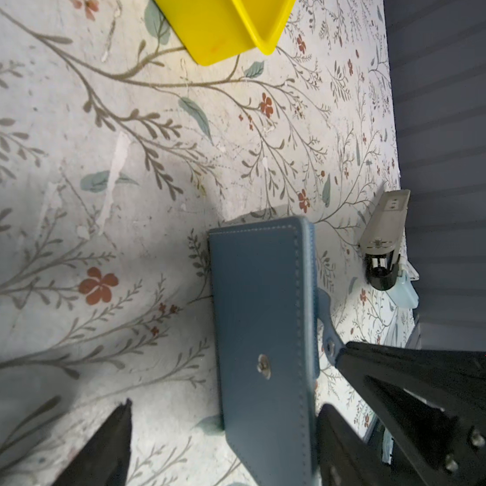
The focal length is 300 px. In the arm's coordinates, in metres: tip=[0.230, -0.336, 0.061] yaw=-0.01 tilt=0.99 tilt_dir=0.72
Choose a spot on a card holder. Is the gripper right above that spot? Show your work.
Card holder: pixel (261, 309)
Spot straight below the gripper: (143, 391)
Error right in the image ≈ 0.022 m
Error up in the image ≈ 0.032 m
Image right, in the arm's axes = (cos(yaw), sin(yaw)) = (cos(-0.01), sin(-0.01)) = (1.000, -0.010)
Image up, in the arm's axes = (-sin(yaw), cos(yaw)) = (0.010, 1.000)
Move = error right × image right + error up × image up = 0.022 × (1.000, -0.010) + 0.032 × (0.010, 1.000) = (0.022, 0.032) m
Goal = tip + move = (0.230, -0.336) + (0.022, 0.032) = (0.252, -0.304) m
Length of the move = √(0.022² + 0.032²) = 0.039 m
Lined up (within 0.02 m)? 0.039 ≥ 0.02, so no
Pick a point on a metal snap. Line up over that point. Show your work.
Metal snap: pixel (264, 368)
Spot straight below the gripper: (143, 391)
Error right in the image ≈ 0.026 m
Error up in the image ≈ 0.011 m
Image right, in the arm's axes = (cos(yaw), sin(yaw)) = (cos(-0.01), sin(-0.01)) = (1.000, -0.010)
Image up, in the arm's axes = (-sin(yaw), cos(yaw)) = (0.010, 1.000)
Move = error right × image right + error up × image up = 0.026 × (1.000, -0.010) + 0.011 × (0.010, 1.000) = (0.026, 0.011) m
Goal = tip + move = (0.230, -0.336) + (0.026, 0.011) = (0.256, -0.325) m
Length of the move = √(0.026² + 0.011²) = 0.028 m
Lined up before the move (within 0.02 m)? 0.028 ≥ 0.02, so no
